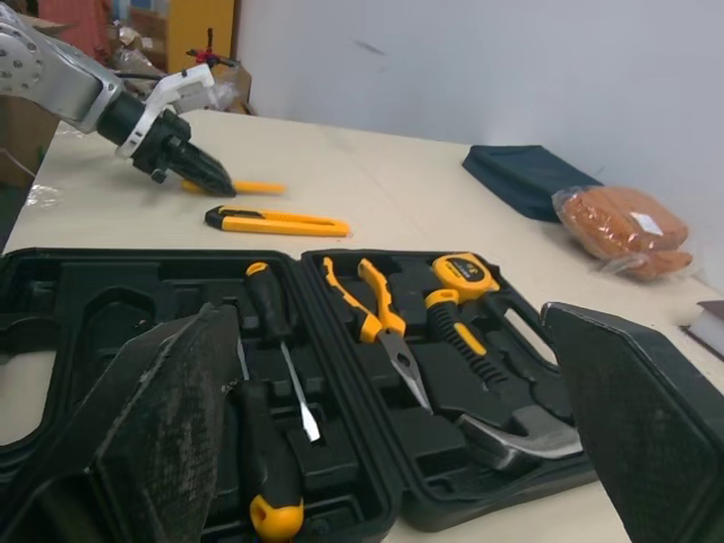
Question: camera distance: the surface at (432, 348) less than the surface at (177, 160)? Write 1 for yes and 0 for no.
Answer: 1

Question: Which is nearest the camera out of the surface at (414, 342) and the surface at (397, 384)?
Answer: the surface at (397, 384)

Question: Tell me how far it is between the surface at (251, 346) and the surface at (432, 348).
Answer: about 0.120 m

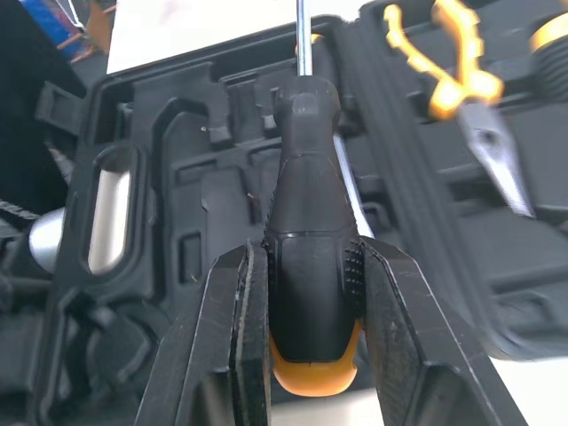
Question: camera distance: the surface at (281, 168) less than the surface at (121, 178)? Write 1 for yes and 0 for no.
Answer: 1

Question: Which is nearest the camera out of the surface at (97, 175) and the surface at (311, 219)?
Answer: the surface at (311, 219)

Question: Tell me how far it is between the surface at (281, 168) and the surface at (311, 219).
Answer: about 0.020 m

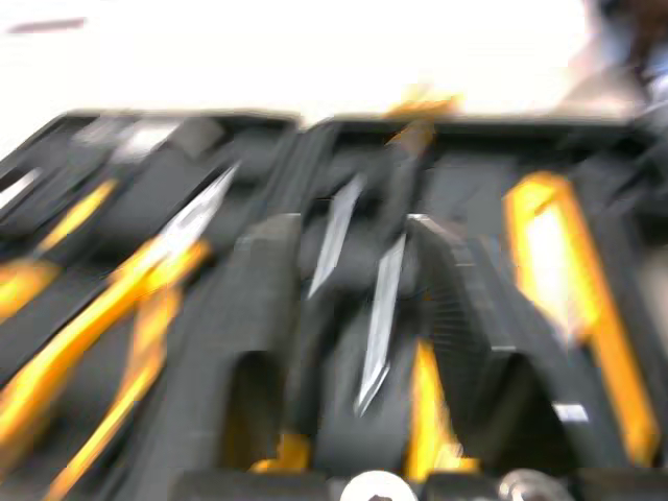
Question: camera distance: the surface at (423, 232) less than the surface at (37, 401)? Write 1 for yes and 0 for no.
Answer: 1

Question: Which is nearest the camera out of the surface at (658, 231) and the surface at (350, 400)?
Answer: the surface at (350, 400)

Question: Tell me how far it is between the surface at (658, 231) and the surface at (338, 353).
Answer: about 0.147 m

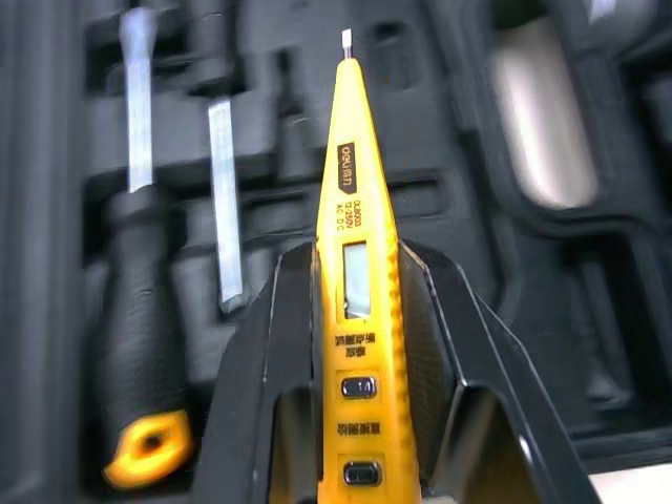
Question: camera distance: the surface at (54, 185) less than the surface at (340, 106)? Write 1 for yes and 0 for no.
Answer: 0

Question: Which is nearest the camera out of the surface at (655, 450) and the surface at (43, 161)?
Answer: the surface at (655, 450)

Question: Tell me how far it is between the surface at (43, 161) and the surface at (327, 311).
Answer: about 0.134 m

